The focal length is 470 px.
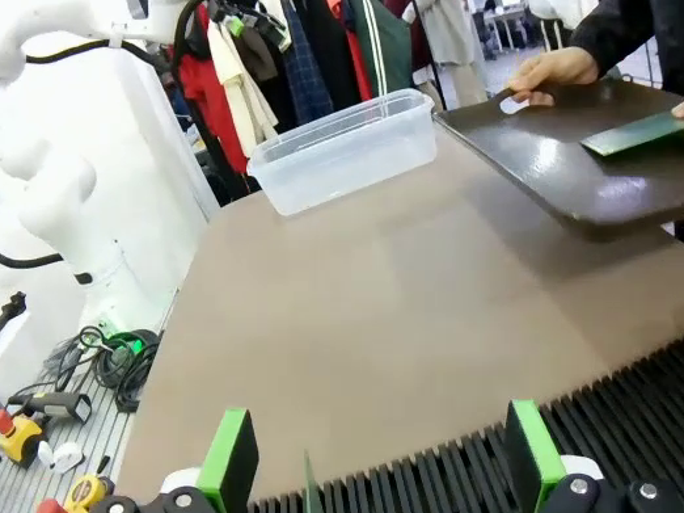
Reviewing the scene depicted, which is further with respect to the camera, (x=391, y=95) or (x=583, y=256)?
(x=391, y=95)

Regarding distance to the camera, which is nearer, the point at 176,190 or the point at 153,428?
the point at 153,428

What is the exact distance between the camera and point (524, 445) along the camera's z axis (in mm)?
120

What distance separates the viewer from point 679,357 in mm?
257

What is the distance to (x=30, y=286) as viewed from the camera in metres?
1.61

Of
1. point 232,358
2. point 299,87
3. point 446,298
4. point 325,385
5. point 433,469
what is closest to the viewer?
point 433,469

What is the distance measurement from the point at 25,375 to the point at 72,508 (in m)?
0.72

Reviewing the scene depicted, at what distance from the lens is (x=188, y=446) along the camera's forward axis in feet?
1.31

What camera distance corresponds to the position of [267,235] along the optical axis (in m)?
0.78

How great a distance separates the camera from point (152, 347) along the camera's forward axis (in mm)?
843

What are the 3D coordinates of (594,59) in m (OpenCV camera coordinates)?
(0.351, -0.285, 0.567)

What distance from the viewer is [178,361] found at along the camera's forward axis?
0.54 metres

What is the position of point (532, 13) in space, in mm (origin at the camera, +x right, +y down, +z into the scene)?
(954, -1263, 2084)

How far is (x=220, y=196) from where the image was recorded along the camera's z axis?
261.9 cm

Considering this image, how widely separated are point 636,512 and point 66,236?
3.109 ft

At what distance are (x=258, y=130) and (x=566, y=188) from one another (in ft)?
5.87

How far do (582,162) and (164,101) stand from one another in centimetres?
217.2

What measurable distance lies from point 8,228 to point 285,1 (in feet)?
4.92

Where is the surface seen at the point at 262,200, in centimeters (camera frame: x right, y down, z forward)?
(-16.2, -11.5, 95.7)

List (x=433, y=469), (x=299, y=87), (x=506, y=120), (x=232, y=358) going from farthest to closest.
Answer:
(x=299, y=87), (x=506, y=120), (x=232, y=358), (x=433, y=469)

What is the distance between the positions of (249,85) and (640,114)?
170.2 cm

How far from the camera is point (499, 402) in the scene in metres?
0.32

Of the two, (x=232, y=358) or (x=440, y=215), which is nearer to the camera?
(x=232, y=358)
